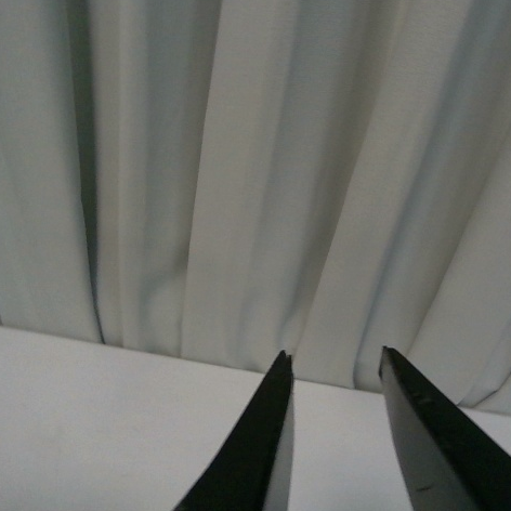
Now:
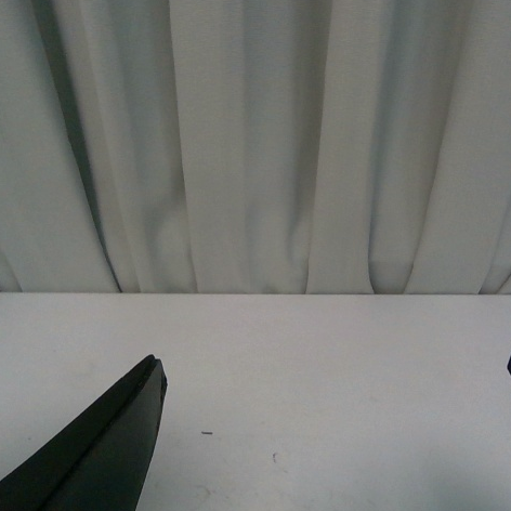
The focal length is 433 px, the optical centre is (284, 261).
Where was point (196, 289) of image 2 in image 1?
[180, 355]
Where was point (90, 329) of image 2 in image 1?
[65, 383]
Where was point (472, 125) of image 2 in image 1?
[480, 265]
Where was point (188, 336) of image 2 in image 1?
[164, 408]
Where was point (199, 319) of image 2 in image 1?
[178, 390]
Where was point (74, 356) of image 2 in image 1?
[43, 414]
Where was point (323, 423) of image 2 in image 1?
out of view
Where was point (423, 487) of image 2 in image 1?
out of view
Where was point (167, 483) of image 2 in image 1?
out of view
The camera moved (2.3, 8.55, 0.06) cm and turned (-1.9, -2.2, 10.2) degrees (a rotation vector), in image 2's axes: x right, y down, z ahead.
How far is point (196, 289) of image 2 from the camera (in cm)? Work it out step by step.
In image 1: (180, 355)
Lens distortion: small
Without the rotation = (180, 355) rotated by (1.9, 2.2, -10.2) degrees = (215, 355)
Parallax in y = 355 - 289 = 66 px
Pixels from centre = 355 - 261 = 94 px
Depth = (focal length * move down - pixels from centre * move ahead) / parallax = (433 * 8.55 - 94 * 0.06) / 66 = (3702.15 - 5.64) / 66 = 3696.51 / 66 = 56.0 cm
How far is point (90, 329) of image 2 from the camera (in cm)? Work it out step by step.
In image 1: (65, 383)
Lens distortion: small
Without the rotation = (65, 383) rotated by (1.9, 2.2, -10.2) degrees = (110, 400)
Parallax in y = 400 - 329 = 71 px
Pixels from centre = 400 - 261 = 139 px
Depth = (focal length * move down - pixels from centre * move ahead) / parallax = (433 * 8.55 - 139 * 0.06) / 71 = (3702.15 - 8.34) / 71 = 3693.81 / 71 = 52.0 cm
